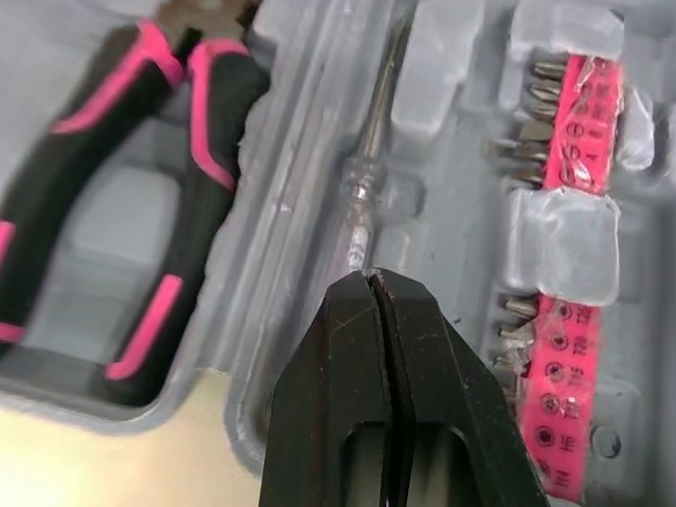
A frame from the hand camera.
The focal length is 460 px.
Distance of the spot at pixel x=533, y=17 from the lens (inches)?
5.7

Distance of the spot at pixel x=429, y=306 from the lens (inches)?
3.0

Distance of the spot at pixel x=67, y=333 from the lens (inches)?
4.3

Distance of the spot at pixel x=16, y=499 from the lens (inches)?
4.0

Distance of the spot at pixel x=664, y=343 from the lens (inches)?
4.9

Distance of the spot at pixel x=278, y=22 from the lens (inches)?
5.3

